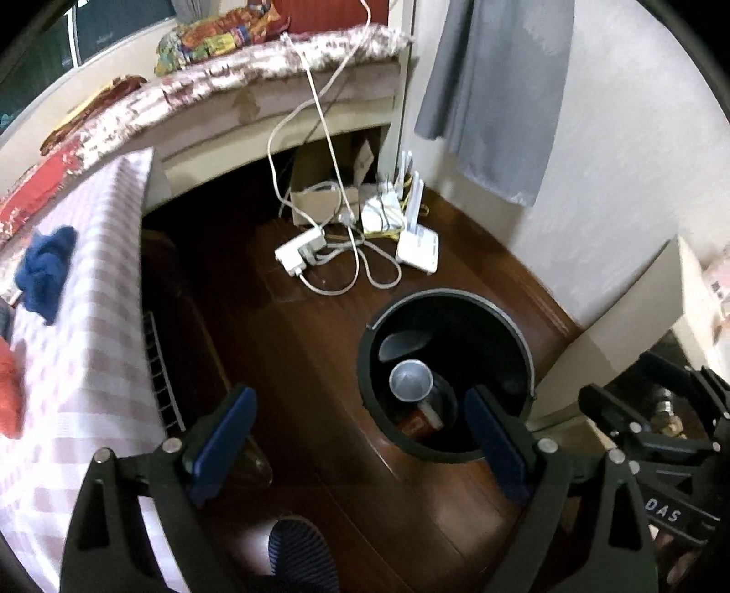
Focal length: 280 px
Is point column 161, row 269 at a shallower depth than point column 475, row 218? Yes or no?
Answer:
Yes
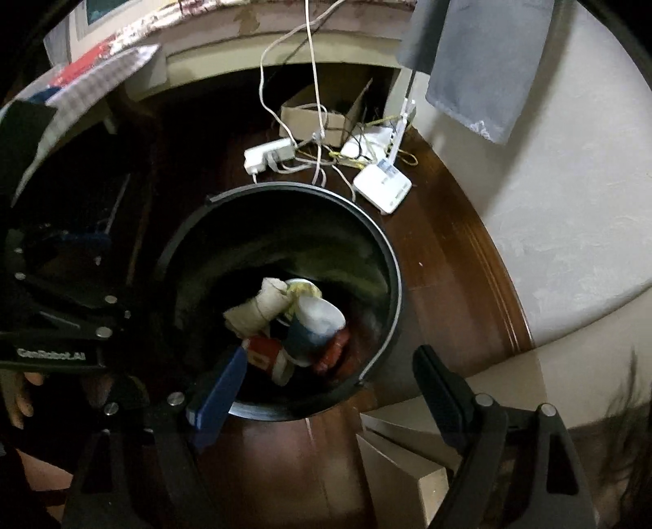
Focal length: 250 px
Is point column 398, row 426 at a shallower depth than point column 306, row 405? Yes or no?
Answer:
No
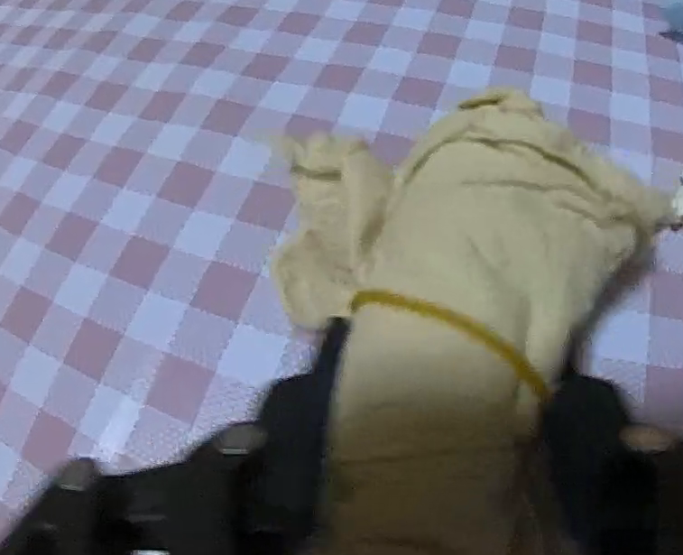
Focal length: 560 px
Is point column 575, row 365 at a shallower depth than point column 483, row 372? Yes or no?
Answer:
No
